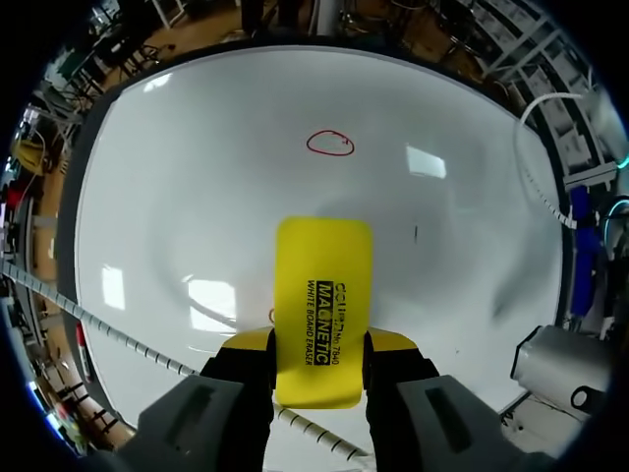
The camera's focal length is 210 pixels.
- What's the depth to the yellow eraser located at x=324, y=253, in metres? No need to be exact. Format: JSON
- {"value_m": 0.10}
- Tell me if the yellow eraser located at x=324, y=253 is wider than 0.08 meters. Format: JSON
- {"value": false}
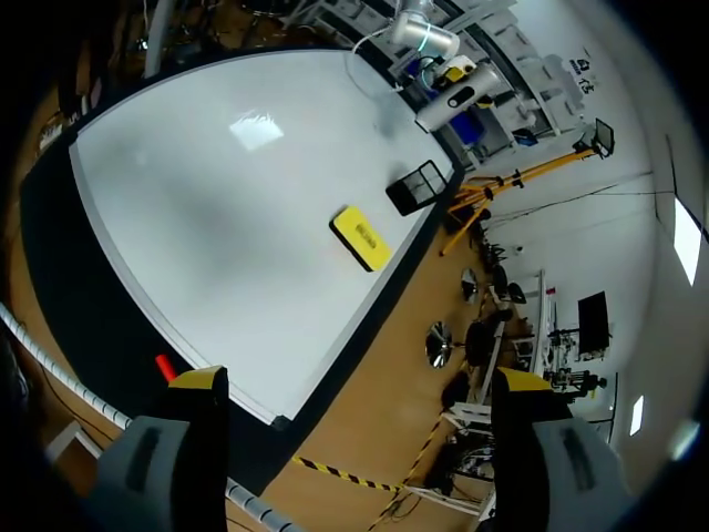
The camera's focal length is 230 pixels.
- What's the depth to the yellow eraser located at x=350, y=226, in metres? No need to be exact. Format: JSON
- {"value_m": 0.36}
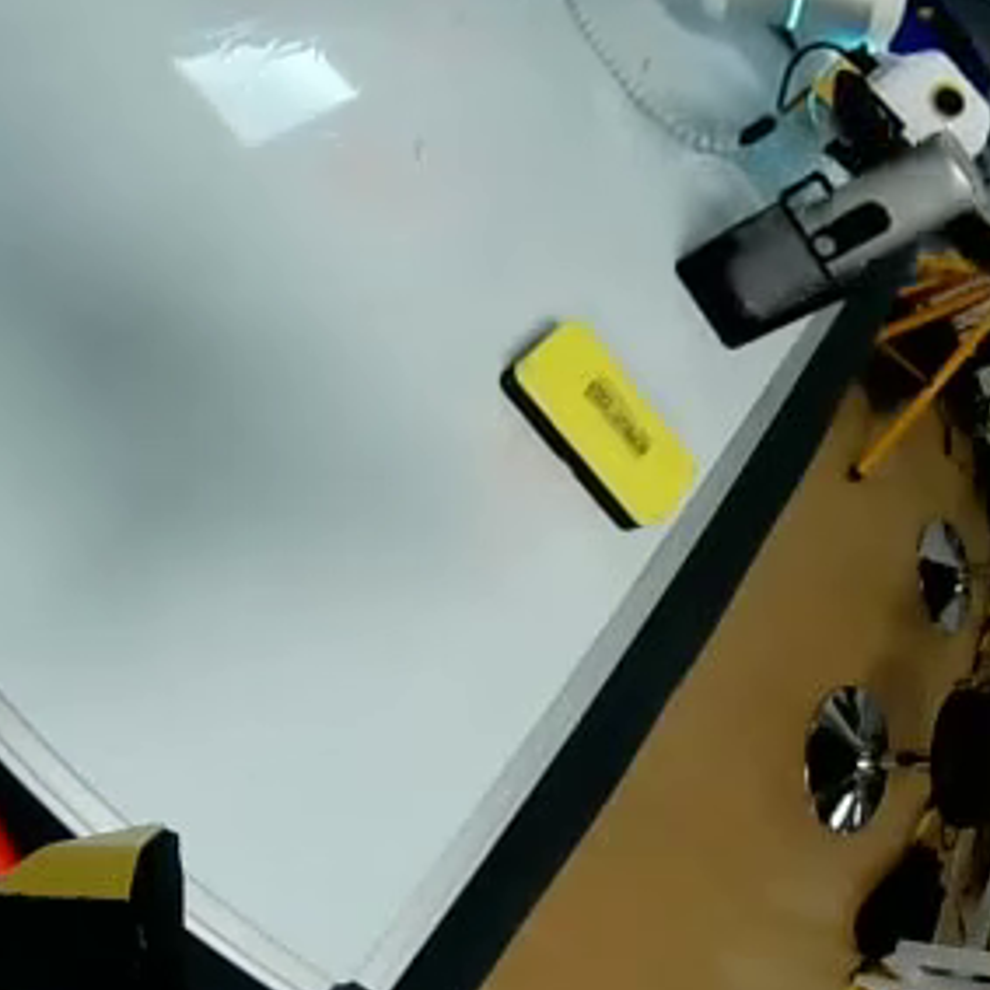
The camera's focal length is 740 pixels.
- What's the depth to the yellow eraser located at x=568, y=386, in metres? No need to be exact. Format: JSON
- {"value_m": 0.36}
